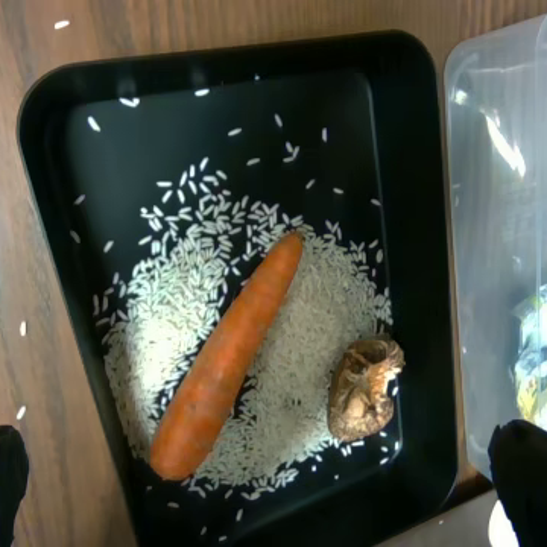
Jaw opening for the carrot at <198, 412>?
2.3 cm

What's the camera depth reading for the black tray at <350, 84>?
a) 51.4 cm b) 102.4 cm c) 25.8 cm
c)

Determine the length of the carrot at <198, 412>.
a) 7.4 cm b) 13.3 cm
b)

The carrot at <198, 412> is how far from the camera?
a) 43.2 cm b) 23.1 cm c) 80.7 cm
b)

